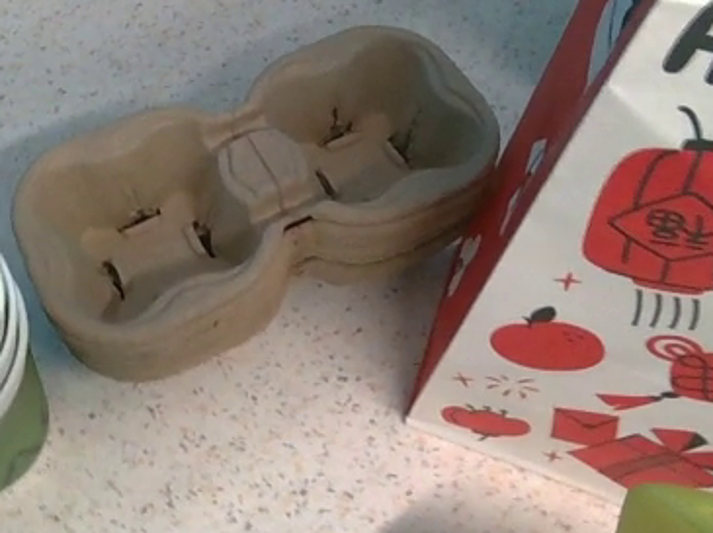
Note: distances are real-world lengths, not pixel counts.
How far is it from point (637, 219) over to point (520, 147)? Round it.
Answer:
3 inches
How far back from the lens is point (288, 245)? Round it.
Answer:
12 inches
please estimate depth for point (637, 219)
Round it.
Answer:
8 inches
Point (520, 147): less than 20 inches from camera? Yes or no?
Answer:
yes
Which one is more distant from the lens: point (624, 38) or point (202, 237)?
Answer:
point (202, 237)
